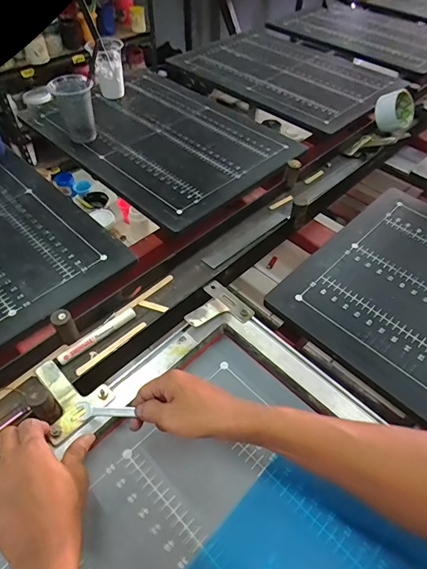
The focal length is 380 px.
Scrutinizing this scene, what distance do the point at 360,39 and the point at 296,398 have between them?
4.653 ft

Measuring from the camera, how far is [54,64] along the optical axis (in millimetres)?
1847

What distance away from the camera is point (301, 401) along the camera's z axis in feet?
1.57

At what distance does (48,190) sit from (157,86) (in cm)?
53.0

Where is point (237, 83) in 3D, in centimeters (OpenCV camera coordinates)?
(6.7, -57.2, 108.2)

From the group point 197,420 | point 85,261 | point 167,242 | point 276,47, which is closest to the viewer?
point 197,420

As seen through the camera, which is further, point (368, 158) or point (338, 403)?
point (368, 158)

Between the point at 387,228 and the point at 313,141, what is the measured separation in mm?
355

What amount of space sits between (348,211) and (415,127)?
0.28 m

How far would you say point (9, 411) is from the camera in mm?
467

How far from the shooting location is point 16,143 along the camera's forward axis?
6.574ft

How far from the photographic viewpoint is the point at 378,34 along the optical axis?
53.03 inches

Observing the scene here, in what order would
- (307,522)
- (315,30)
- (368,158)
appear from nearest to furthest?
(307,522), (368,158), (315,30)

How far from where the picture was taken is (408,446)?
32.6cm

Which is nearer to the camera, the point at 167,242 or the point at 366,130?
the point at 167,242

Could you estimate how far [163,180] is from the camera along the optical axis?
0.79 m

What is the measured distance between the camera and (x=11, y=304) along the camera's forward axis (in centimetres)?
57.0

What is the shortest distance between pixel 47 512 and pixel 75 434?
0.12 metres

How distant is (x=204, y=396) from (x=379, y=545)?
0.780ft

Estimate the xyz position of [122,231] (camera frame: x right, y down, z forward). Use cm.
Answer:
(-48.0, -27.8, 200.3)

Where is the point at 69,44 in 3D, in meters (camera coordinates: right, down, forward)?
(-0.725, -1.210, 1.919)

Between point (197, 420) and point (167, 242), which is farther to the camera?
point (167, 242)

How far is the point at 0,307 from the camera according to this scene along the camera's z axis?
0.56m
